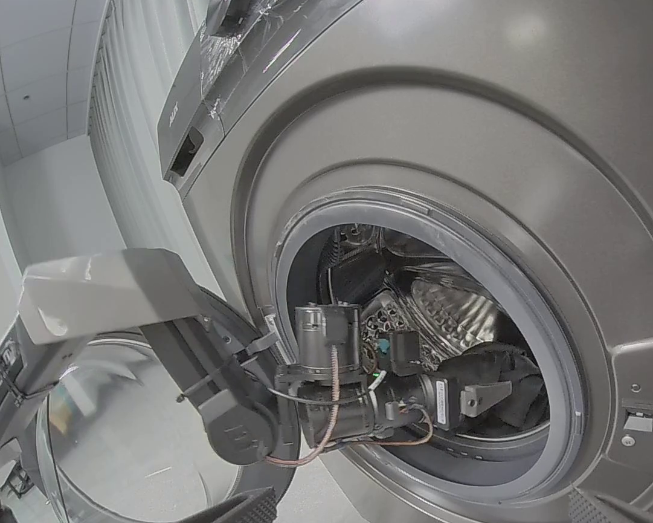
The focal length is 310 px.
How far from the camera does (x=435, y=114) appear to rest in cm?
14.9

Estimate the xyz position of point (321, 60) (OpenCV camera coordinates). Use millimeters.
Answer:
(-9, -119, 180)

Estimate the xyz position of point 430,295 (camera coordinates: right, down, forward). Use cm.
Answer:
(20.3, 6.3, 59.8)

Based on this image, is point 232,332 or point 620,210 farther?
point 232,332

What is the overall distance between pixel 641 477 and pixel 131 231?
3819mm

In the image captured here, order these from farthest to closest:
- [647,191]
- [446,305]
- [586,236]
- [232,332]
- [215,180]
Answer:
1. [446,305]
2. [232,332]
3. [215,180]
4. [586,236]
5. [647,191]

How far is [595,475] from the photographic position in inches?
5.06

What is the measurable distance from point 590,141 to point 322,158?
6.63 inches

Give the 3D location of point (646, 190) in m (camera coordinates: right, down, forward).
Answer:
(0.117, -0.036, 0.082)

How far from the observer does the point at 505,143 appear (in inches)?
5.02

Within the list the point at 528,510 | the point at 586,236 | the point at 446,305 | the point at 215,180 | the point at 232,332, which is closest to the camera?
the point at 586,236

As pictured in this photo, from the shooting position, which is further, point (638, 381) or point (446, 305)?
point (446, 305)

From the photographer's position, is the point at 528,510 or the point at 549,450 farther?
the point at 528,510

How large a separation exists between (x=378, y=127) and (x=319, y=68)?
5.3 cm

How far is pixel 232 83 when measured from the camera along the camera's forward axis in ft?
0.823

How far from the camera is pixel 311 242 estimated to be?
29.0 cm

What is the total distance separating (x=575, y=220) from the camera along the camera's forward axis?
0.371ft

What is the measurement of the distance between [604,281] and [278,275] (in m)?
0.280

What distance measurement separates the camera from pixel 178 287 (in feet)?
0.853

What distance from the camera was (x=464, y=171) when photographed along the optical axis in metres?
0.151

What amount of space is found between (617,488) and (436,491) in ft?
0.746

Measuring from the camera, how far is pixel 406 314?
2.042ft

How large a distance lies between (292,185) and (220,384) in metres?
0.167
